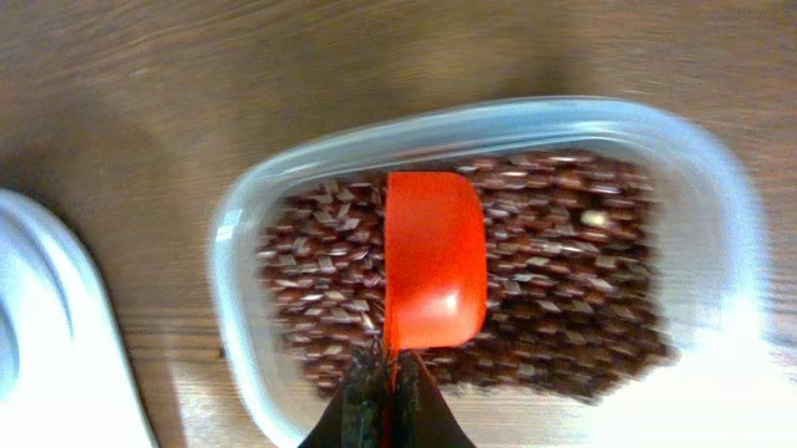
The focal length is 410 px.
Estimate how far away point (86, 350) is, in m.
0.237
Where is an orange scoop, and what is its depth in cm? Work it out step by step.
Position in the image: (436, 250)
Opposite edges: (434, 347), (436, 174)
Span in the image = sqrt((436 - 434)^2 + (347 - 174)^2) = 173 px
Actual span ≈ 4.8 cm
Depth = focal length * actual span / span in the image = 410 * 4.8 / 173 = 11.4 cm
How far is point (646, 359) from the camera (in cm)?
13.7
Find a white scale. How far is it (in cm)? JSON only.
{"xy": [70, 405], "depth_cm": 25.1}
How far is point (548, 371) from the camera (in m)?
0.153
